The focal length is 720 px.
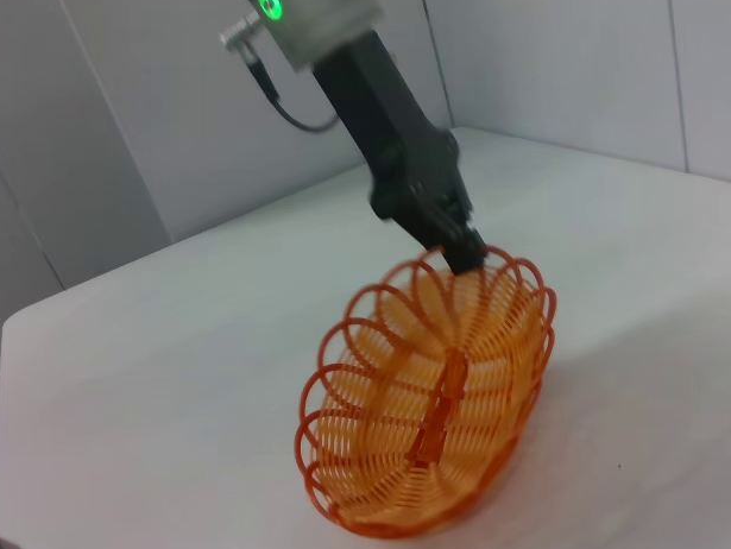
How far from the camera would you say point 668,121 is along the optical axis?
0.643m

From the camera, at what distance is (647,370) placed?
0.423 meters

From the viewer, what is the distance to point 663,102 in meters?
0.640

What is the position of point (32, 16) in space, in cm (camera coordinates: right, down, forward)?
(-46.0, -35.8, 101.2)

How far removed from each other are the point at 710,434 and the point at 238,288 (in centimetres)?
47.3

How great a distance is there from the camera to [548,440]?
39.5 centimetres

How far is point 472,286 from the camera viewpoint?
0.432m

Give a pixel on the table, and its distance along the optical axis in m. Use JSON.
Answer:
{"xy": [169, 378], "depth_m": 0.592}

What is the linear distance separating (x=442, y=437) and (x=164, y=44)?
0.639 metres

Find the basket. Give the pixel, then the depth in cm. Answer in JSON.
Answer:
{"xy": [436, 396], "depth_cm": 42.0}

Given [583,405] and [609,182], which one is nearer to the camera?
[583,405]

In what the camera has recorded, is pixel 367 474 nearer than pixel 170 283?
Yes

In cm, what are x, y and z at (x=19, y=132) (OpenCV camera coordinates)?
(-49.7, -20.4, 105.3)

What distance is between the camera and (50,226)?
1109mm

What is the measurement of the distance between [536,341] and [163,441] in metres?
0.270

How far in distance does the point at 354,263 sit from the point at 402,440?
309mm

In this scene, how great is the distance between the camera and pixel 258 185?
948mm

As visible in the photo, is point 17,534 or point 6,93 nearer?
point 17,534

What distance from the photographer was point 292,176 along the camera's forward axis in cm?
96.4
